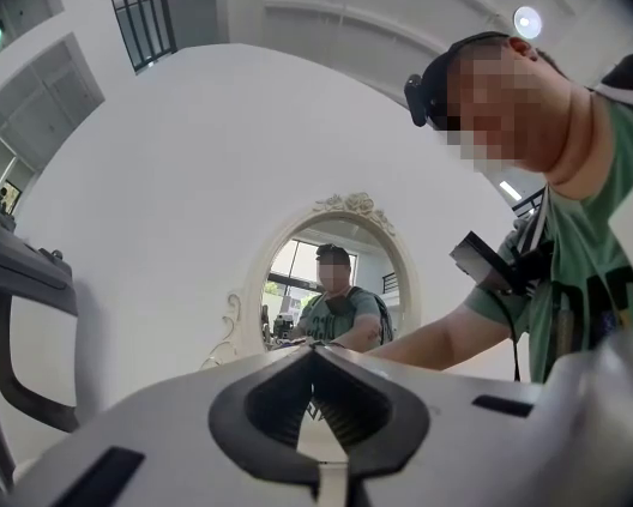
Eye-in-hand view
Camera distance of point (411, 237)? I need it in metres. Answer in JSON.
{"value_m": 0.656}

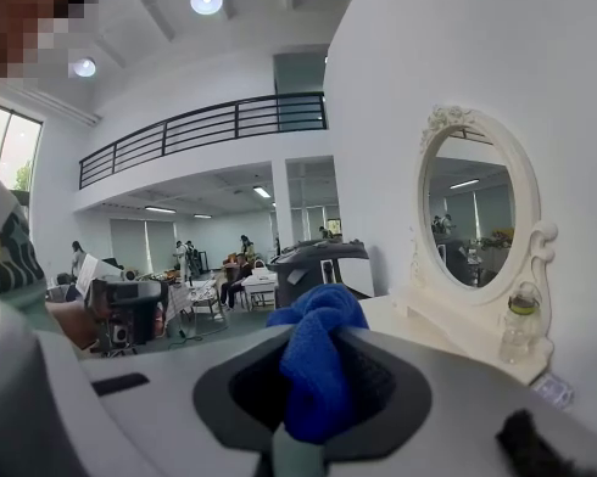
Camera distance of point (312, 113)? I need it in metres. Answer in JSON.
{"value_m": 3.022}

